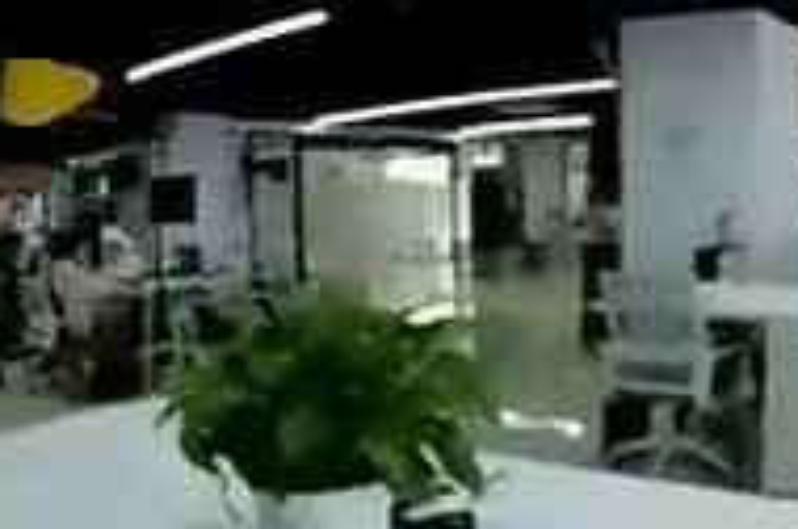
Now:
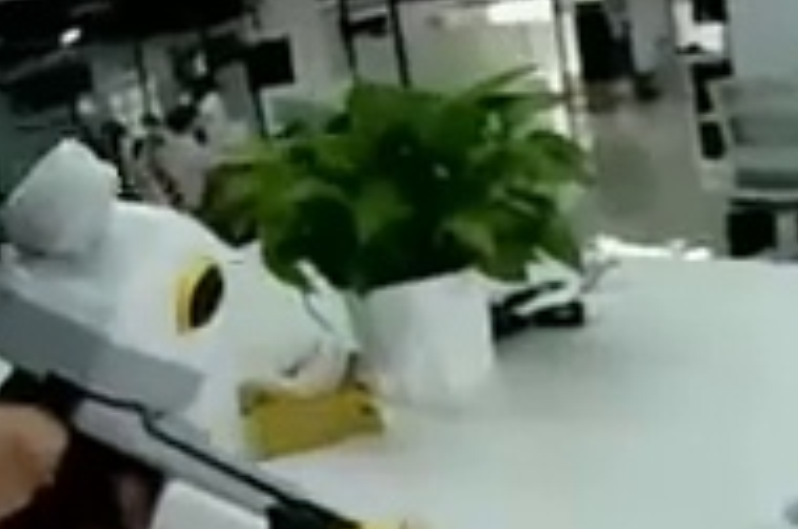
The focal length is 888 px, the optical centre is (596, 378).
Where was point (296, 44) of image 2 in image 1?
[201, 182]
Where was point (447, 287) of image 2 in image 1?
[354, 499]
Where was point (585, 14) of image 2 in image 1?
[481, 180]
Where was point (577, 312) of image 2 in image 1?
[468, 521]
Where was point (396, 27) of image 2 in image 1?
[297, 173]
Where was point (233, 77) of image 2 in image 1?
[131, 203]
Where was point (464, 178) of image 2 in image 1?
[380, 401]
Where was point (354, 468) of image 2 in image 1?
out of view
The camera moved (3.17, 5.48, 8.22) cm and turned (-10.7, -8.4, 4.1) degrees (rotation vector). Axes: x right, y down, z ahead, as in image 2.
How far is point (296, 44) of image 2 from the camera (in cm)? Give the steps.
In image 1: (201, 182)
Lens distortion: too large to triangulate
Depth ≈ 581.2 cm
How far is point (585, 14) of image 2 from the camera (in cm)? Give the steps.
In image 1: (481, 180)
Lens distortion: too large to triangulate
Depth ≈ 558.7 cm
